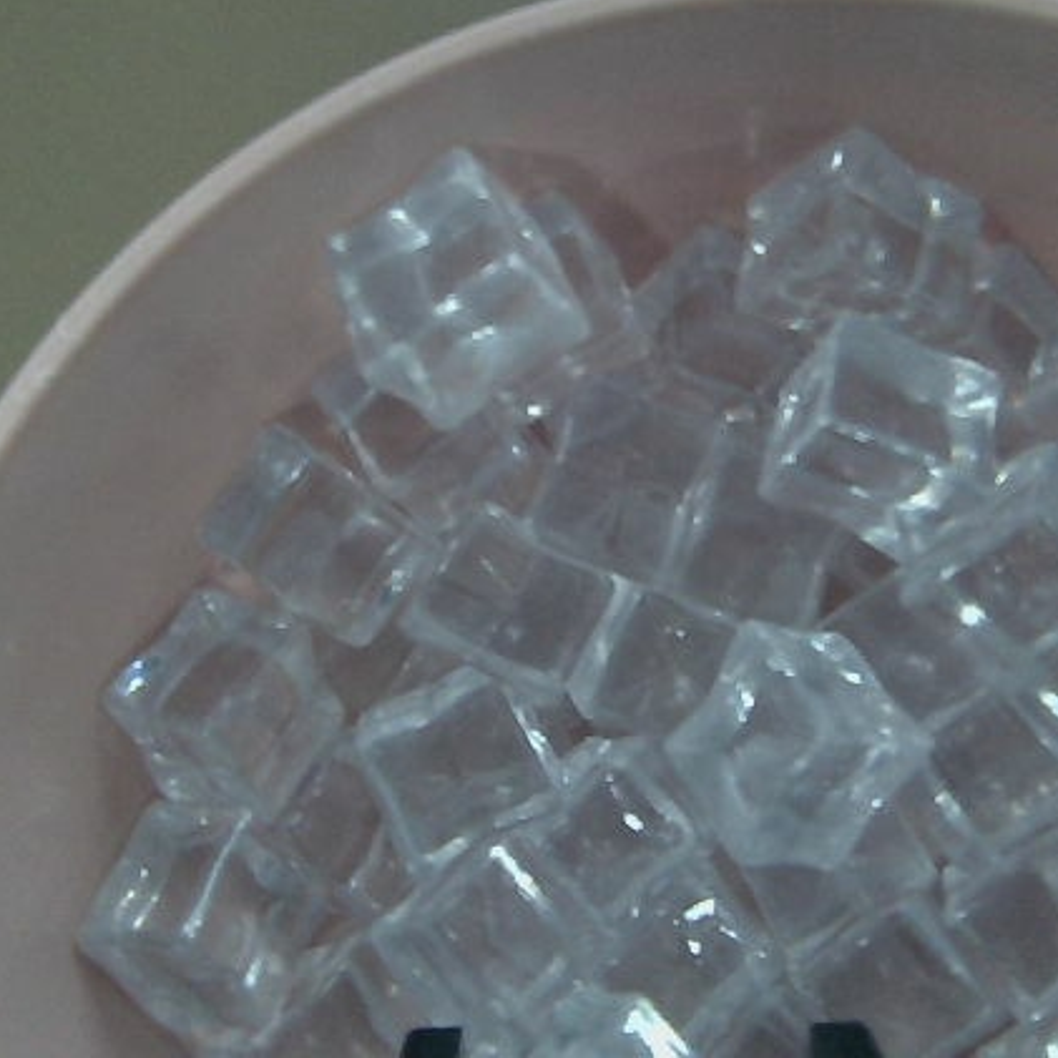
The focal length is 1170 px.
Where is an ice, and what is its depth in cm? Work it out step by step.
Pixel: (461, 302)
Edge pixels: (355, 353), (539, 230)
Apparent size = sqrt((539 - 355)^2 + (353 - 230)^2) = 221 px
True size: about 2.8 cm
Distance from the camera = focal length * true size / apparent size = 1170 * 2.8 / 221 = 14.8 cm
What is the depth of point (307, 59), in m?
0.23
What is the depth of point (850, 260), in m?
0.16
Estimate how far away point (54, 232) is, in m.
0.23
